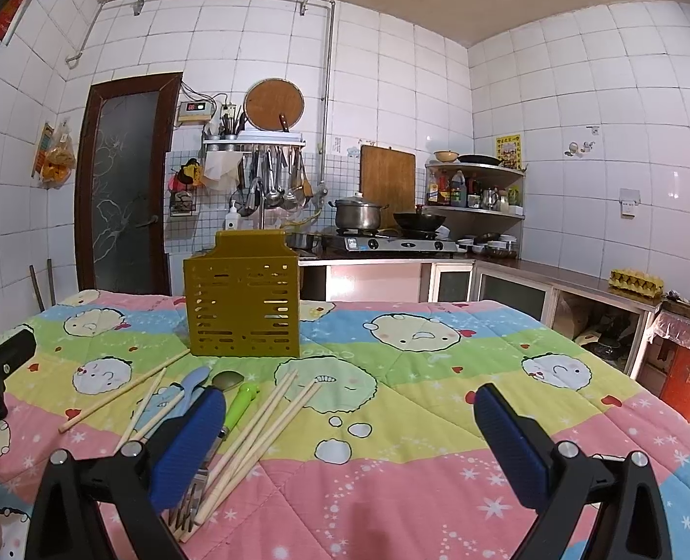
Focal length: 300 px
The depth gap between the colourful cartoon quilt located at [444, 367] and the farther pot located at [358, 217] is forty-six inches.
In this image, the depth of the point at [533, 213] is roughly seventy inches.
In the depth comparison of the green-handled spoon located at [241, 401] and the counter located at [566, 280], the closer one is the green-handled spoon.
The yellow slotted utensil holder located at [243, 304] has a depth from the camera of fourteen inches.
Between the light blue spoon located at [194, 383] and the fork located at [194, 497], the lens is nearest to the fork.
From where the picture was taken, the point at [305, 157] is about sixty-seven inches away.
